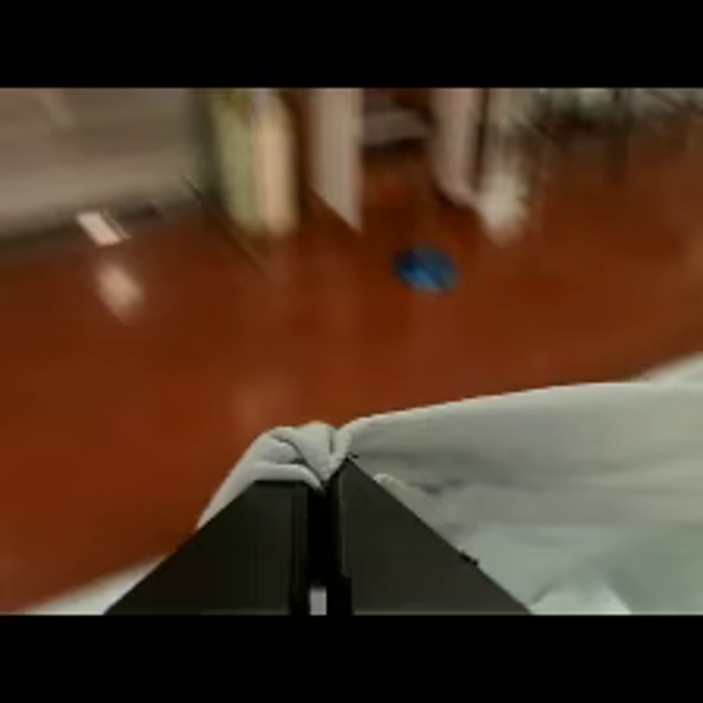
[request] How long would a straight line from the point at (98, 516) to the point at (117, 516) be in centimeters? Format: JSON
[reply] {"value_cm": 2.1}
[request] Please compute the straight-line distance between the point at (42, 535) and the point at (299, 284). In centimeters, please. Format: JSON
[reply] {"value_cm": 60.4}
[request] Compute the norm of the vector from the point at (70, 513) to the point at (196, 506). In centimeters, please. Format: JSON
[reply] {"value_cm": 14.4}
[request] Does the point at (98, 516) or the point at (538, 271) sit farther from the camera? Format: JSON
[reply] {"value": "point at (538, 271)"}
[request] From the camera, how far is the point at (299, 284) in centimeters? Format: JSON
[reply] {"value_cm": 127.9}
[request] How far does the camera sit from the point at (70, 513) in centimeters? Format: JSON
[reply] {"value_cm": 87.2}
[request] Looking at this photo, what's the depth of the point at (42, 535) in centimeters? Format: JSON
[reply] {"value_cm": 85.5}
